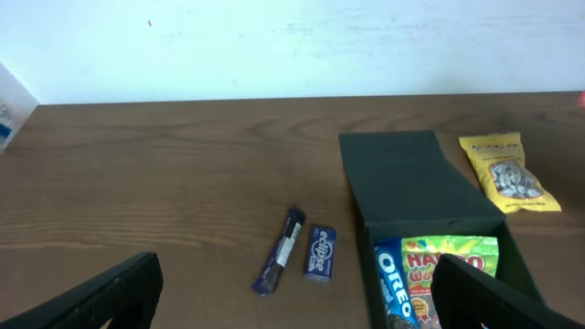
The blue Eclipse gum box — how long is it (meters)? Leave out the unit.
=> 0.080
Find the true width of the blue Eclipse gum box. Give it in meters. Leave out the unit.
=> 0.036
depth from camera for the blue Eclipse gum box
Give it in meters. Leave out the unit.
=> 0.454
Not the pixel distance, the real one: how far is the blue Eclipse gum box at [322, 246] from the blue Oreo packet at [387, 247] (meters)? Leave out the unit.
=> 0.096
